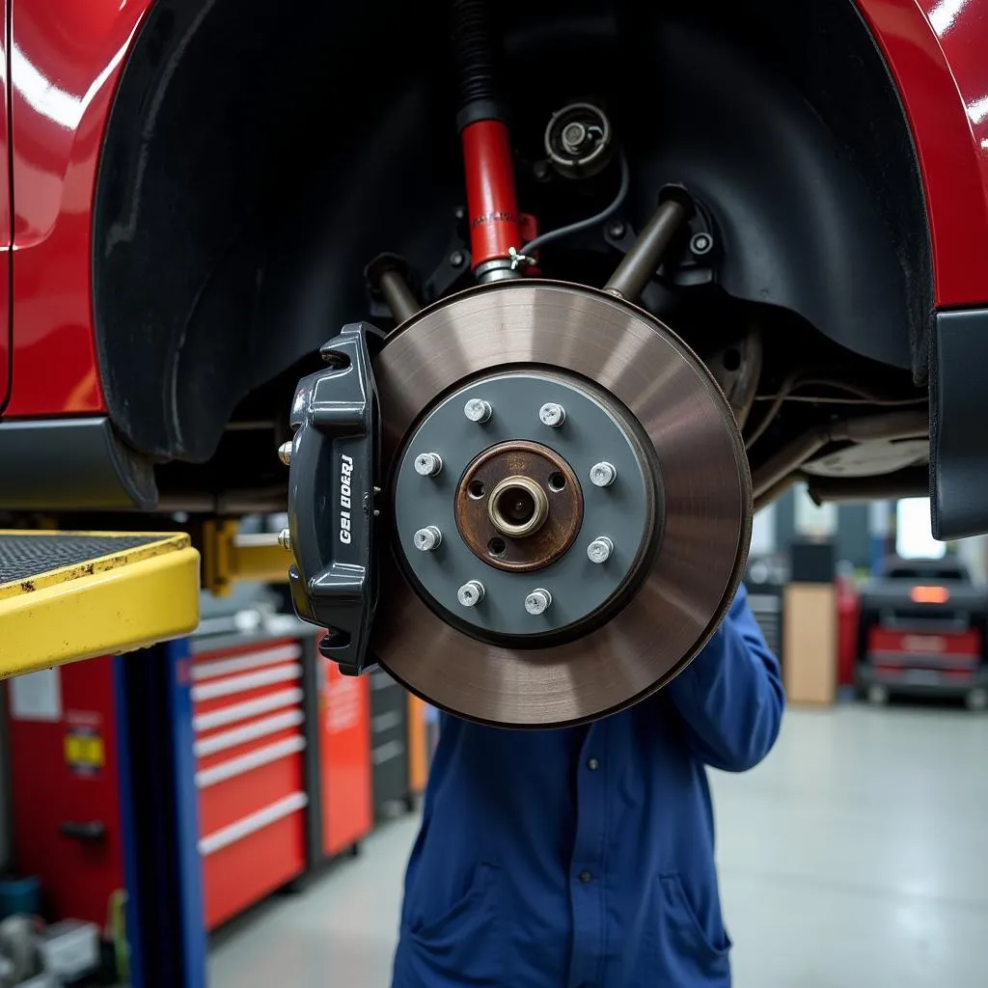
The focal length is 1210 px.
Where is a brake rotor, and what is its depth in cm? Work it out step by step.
Pixel: (551, 505)
Edge pixels: (551, 284), (551, 723)
Span in pixels = 723 − 284 = 439 px
Physical span ≈ 34.6 cm
Distance = focal length × physical span / span in pixels = 1210 × 34.6 / 439 = 95.4 cm
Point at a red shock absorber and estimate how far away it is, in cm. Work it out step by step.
Pixel: (490, 199)
Edge pixels: (486, 120), (496, 278)
Span in pixels = √((496 − 486)² + (278 − 120)²) = 158 px
Physical span ≈ 14.2 cm
Distance = focal length × physical span / span in pixels = 1210 × 14.2 / 158 = 108.7 cm
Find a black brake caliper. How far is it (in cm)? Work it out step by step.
Pixel: (336, 498)
Edge pixels: (342, 670), (344, 326)
Span in pixels = √((344 − 342)² + (670 − 326)²) = 344 px
Physical span ≈ 27.1 cm
Distance = focal length × physical span / span in pixels = 1210 × 27.1 / 344 = 95.3 cm
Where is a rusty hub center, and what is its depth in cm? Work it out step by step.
Pixel: (519, 506)
Edge pixels: (517, 571), (521, 441)
Span in pixels = √((521 − 517)² + (571 − 441)²) = 130 px
Physical span ≈ 10.2 cm
Distance = focal length × physical span / span in pixels = 1210 × 10.2 / 130 = 94.9 cm
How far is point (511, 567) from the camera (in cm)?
95.0
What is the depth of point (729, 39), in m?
1.162
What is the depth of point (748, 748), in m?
1.283
